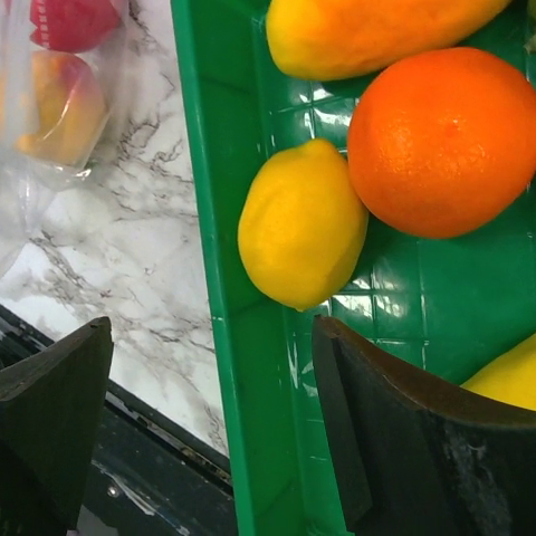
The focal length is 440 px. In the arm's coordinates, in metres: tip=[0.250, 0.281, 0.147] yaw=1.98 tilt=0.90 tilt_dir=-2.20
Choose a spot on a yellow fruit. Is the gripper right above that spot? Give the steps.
Yellow fruit: pixel (303, 218)
Where the gripper would land: (308, 291)
Offset right in the picture ≈ 0.002 m
Offset up in the picture ≈ 0.036 m
Picture right, in the arm's axes = (cos(yaw), sin(yaw)) = (cos(1.98), sin(1.98)) = (-0.398, 0.917)
Picture up, in the arm's axes = (-sin(yaw), cos(yaw)) = (-0.917, -0.398)
Move = offset right · picture right + offset up · picture up = 0.002 · (-0.398, 0.917) + 0.036 · (-0.917, -0.398) = (-0.034, -0.012) m
Goal = tip + move = (0.250, 0.281) + (-0.034, -0.012) = (0.216, 0.269) m
Distance to move = √((-0.034)² + (-0.012)²) = 0.036 m
Lined up (within 0.02 m)? 0.036 ≥ 0.02, so no
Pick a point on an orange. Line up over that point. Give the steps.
Orange: pixel (447, 140)
Where the gripper would land: (308, 291)
Offset right in the picture ≈ 0.063 m
Offset up in the picture ≈ 0.064 m
Picture right, in the arm's axes = (cos(yaw), sin(yaw)) = (cos(1.98), sin(1.98)) = (-0.398, 0.917)
Picture up, in the arm's axes = (-sin(yaw), cos(yaw)) = (-0.917, -0.398)
Move = offset right · picture right + offset up · picture up = 0.063 · (-0.398, 0.917) + 0.064 · (-0.917, -0.398) = (-0.084, 0.032) m
Goal = tip + move = (0.250, 0.281) + (-0.084, 0.032) = (0.166, 0.313) m
Distance to move = √((-0.084)² + 0.032²) = 0.090 m
Lined up to begin with (within 0.02 m)? 0.090 ≥ 0.02, so no
